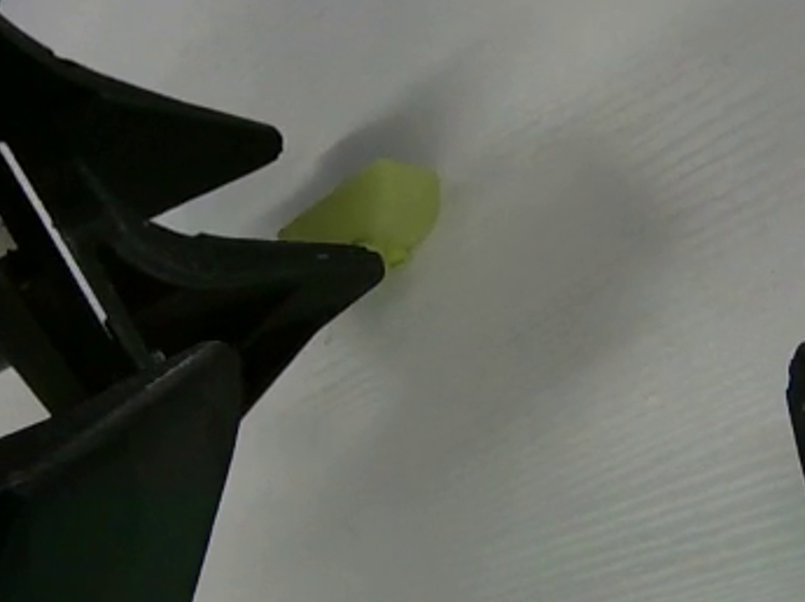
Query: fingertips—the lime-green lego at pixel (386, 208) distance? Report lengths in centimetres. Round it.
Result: The gap from the gripper tips to the lime-green lego at pixel (386, 208) is around 15 centimetres.
